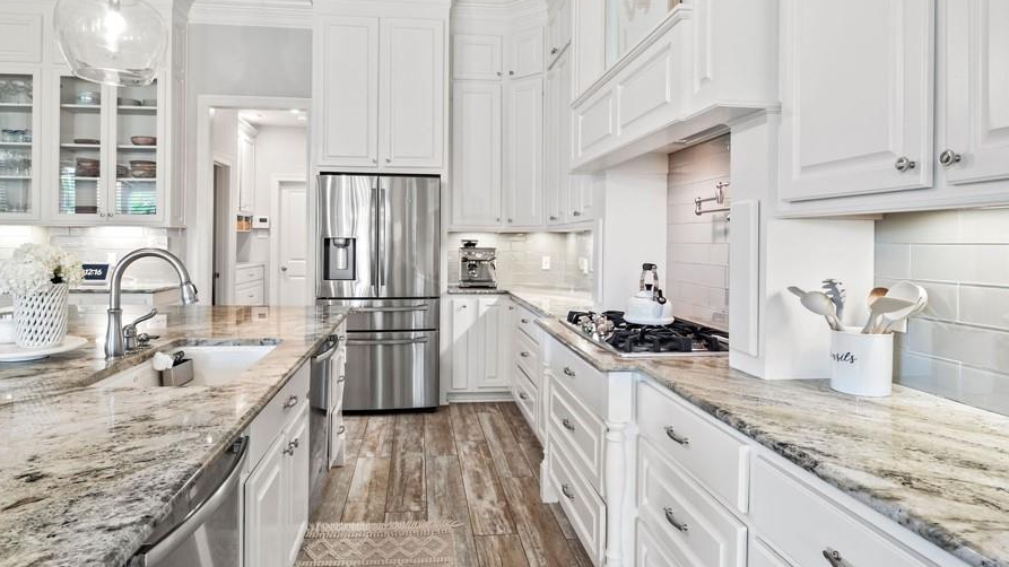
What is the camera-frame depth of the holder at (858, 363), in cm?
152.5
